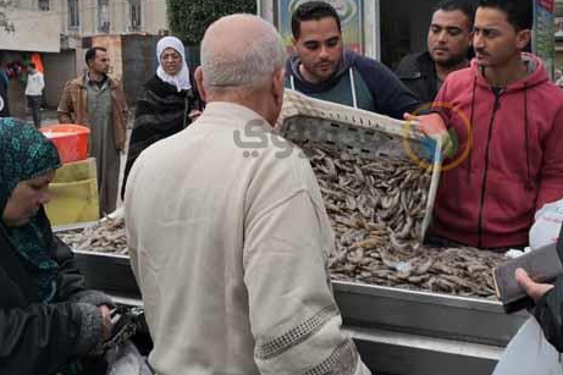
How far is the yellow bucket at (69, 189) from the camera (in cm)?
296.7
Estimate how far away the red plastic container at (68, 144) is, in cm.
298.0
